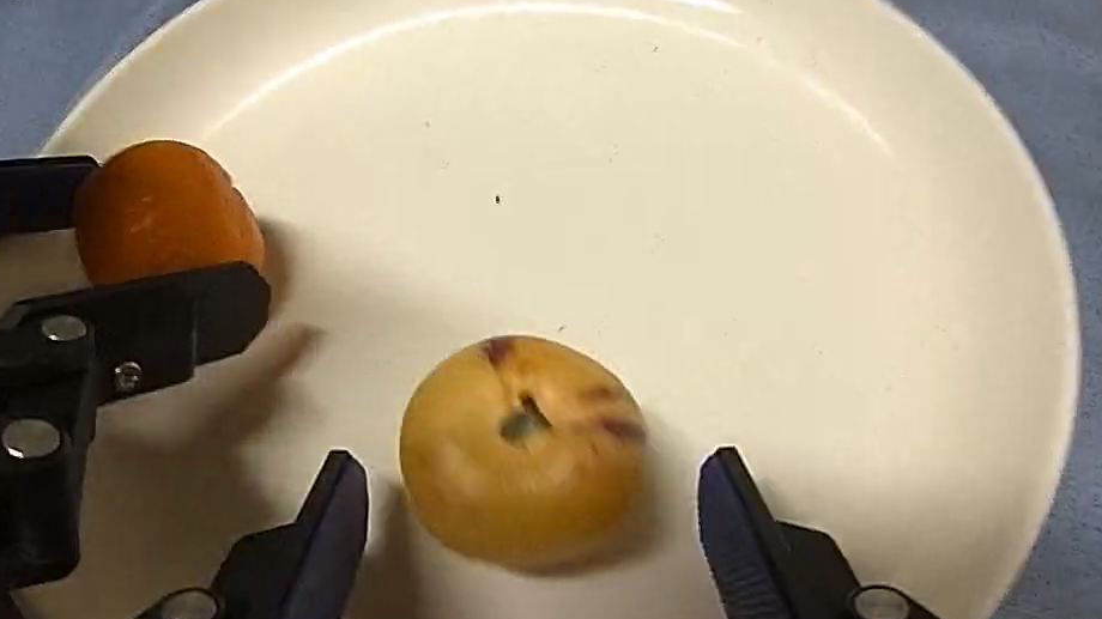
Question: For a two-finger grasp, how wide is the orange-yellow fruit located at [522, 445]? Give it in m. Tell me briefly.
Answer: Approximately 0.040 m.

Question: How far is it from the white oval plate located at [655, 143] over to the orange-yellow fruit located at [522, 445]? Give it in m. Tell me briefly.
Answer: I get 0.107 m.

Question: Can you tell how far the white oval plate is from the camera? Give it in m. Tell me briefly.
Answer: Maybe 0.191 m.

